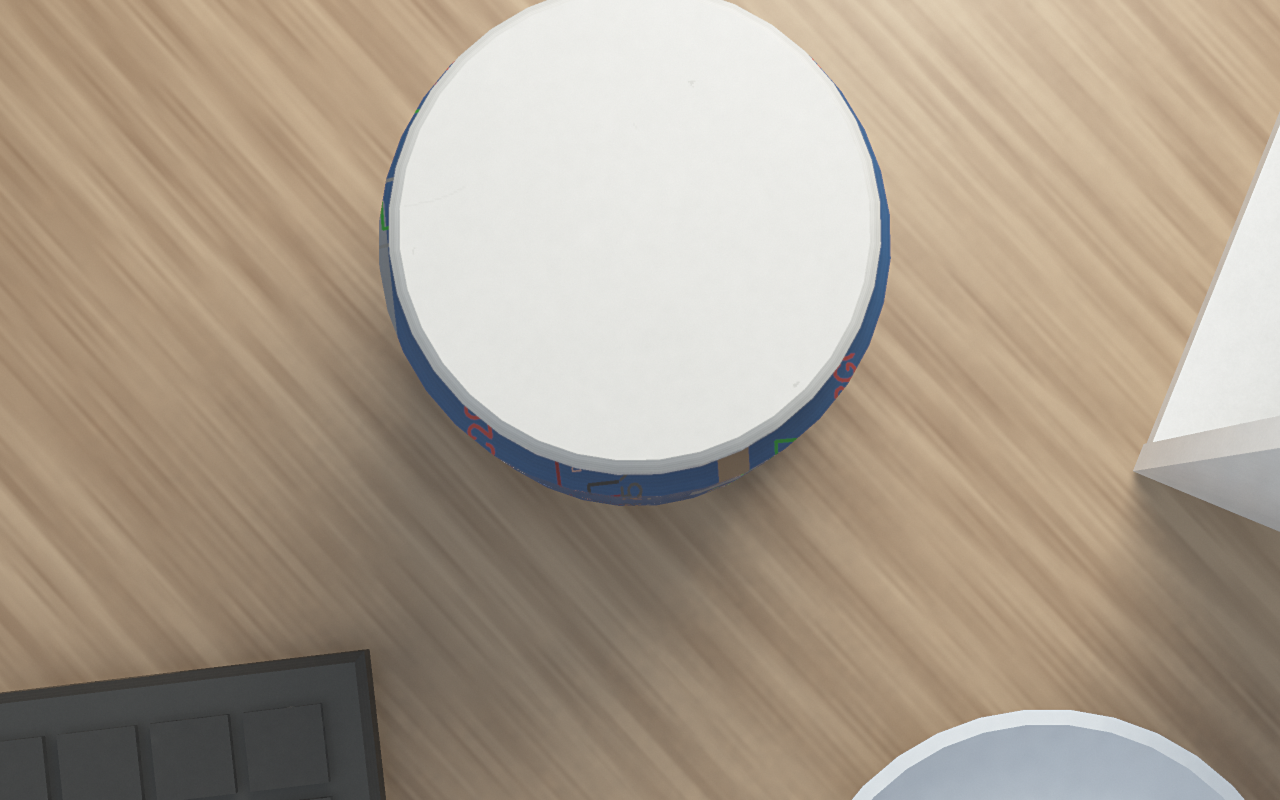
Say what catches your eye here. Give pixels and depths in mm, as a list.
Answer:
- jar (634, 245): 402 mm

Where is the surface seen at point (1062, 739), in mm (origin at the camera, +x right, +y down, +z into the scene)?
(85, 69, 491)

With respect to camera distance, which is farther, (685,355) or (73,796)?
(73,796)

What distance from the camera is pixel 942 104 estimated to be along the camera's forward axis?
1.705 ft

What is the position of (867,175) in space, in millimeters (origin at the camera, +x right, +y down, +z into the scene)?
(38, -37, 404)

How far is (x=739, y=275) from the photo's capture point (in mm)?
402

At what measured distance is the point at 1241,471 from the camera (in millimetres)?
445

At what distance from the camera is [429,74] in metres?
0.520

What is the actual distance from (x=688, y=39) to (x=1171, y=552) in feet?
0.581

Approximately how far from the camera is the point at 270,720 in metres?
0.494

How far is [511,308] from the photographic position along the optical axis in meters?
0.402

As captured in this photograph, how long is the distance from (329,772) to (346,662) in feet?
0.074

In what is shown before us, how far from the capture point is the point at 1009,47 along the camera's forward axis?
0.520 m

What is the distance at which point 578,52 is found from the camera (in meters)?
0.404

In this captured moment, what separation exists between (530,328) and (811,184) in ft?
0.172

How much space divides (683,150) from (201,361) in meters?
0.154

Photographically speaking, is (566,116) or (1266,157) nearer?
(566,116)

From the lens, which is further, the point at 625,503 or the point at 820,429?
the point at 820,429
